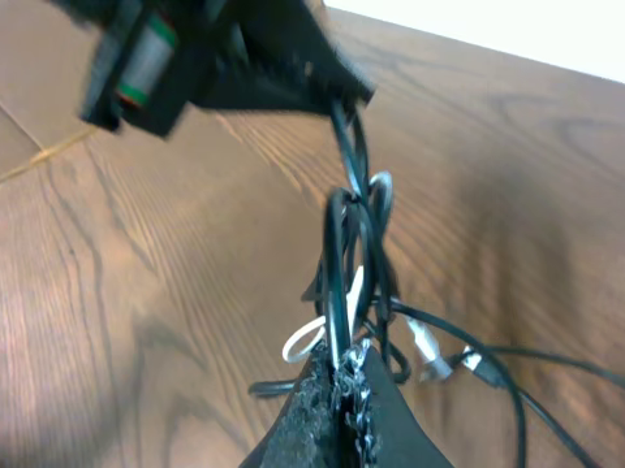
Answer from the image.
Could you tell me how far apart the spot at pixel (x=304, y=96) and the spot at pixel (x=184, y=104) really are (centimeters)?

Approx. 4.6 centimeters

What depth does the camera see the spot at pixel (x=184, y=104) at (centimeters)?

Approx. 14.3 centimeters

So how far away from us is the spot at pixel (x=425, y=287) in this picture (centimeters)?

Approx. 35.8 centimeters

